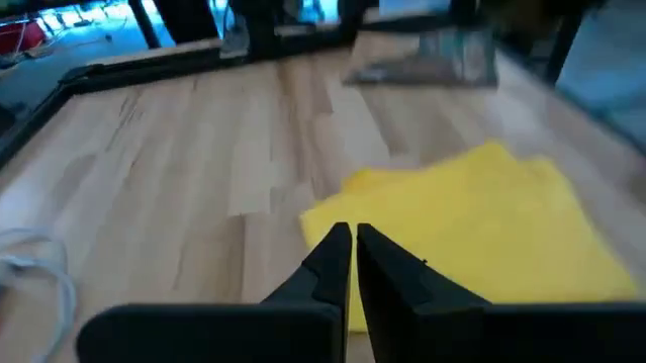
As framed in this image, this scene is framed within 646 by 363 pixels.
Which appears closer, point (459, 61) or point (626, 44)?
point (459, 61)

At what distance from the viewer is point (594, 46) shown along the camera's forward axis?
2364 millimetres

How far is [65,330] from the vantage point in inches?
10.00

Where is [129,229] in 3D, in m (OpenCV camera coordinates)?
(-0.196, 0.048, 0.330)

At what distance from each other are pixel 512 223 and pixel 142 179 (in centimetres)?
39.7

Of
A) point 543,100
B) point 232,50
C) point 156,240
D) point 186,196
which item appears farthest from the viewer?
point 232,50

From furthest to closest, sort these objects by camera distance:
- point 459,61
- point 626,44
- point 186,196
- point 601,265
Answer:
point 626,44, point 459,61, point 186,196, point 601,265

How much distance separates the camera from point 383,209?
0.310 meters

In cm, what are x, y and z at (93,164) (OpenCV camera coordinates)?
(-30.1, -2.2, 42.7)

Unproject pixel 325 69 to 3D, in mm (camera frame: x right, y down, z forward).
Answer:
(4, -193, 566)

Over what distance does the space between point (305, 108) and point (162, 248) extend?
26.8 centimetres

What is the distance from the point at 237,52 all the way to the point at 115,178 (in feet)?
1.119

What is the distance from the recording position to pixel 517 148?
1.164 ft

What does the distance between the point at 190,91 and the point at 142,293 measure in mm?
393

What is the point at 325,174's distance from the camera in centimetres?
36.0

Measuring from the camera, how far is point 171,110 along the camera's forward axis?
0.517 metres

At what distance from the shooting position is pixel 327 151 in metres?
0.390

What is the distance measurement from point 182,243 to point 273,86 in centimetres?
32.1

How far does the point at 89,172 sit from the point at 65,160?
0.063 m

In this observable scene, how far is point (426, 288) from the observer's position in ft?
0.209

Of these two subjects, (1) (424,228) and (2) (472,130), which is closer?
(1) (424,228)

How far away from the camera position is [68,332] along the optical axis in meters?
0.252

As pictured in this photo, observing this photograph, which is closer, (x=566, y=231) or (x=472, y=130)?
(x=566, y=231)
